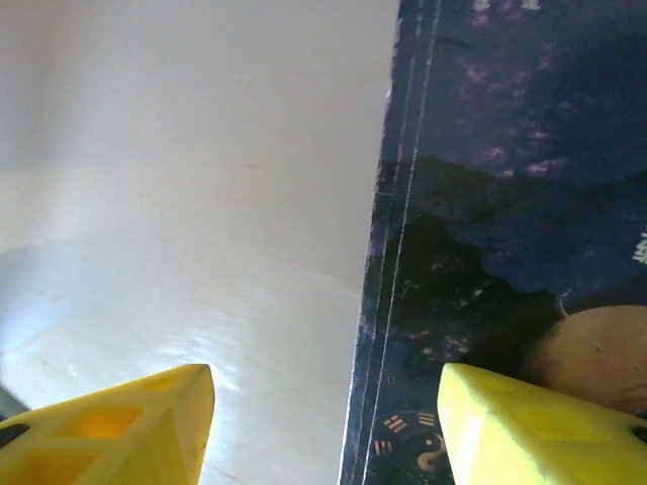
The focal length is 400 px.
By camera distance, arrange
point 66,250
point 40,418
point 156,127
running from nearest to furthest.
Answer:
point 40,418
point 156,127
point 66,250

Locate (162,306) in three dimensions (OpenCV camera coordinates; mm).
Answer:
(-64, 26, 160)

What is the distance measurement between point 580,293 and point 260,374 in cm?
10.3

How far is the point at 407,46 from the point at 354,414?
10.2 cm

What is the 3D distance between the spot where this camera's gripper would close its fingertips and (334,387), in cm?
3.3

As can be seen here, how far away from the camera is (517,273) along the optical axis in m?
0.084

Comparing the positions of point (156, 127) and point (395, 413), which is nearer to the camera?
point (395, 413)

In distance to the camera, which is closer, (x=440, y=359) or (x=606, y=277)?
(x=606, y=277)

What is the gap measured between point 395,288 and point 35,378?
258mm

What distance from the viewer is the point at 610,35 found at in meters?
0.068

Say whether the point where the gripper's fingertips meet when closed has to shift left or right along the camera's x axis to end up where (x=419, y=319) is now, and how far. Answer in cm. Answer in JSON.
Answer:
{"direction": "right", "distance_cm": 2.3}

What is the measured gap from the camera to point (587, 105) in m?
0.072

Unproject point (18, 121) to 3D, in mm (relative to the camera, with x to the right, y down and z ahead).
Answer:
(-137, -55, 178)

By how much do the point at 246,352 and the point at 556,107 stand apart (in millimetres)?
117

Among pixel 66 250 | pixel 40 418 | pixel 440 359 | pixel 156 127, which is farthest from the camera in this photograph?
pixel 66 250

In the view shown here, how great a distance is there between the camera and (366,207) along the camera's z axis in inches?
4.05

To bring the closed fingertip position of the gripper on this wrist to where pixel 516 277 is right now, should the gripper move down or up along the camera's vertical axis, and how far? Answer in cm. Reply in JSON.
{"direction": "up", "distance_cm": 2.6}

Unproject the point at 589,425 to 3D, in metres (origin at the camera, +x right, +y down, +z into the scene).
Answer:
(0.044, 0.030, 0.064)

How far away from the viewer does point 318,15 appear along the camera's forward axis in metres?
0.096

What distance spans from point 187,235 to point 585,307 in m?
0.119

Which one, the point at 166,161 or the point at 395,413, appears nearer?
the point at 395,413

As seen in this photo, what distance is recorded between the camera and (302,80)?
0.102 meters

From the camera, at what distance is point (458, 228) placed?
0.290 feet

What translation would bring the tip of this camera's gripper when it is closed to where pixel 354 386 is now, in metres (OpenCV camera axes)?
(0.008, 0.009, 0.024)

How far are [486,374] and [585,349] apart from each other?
21 mm

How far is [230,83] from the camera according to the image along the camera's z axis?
11.4 cm

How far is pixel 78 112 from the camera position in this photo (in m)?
0.154
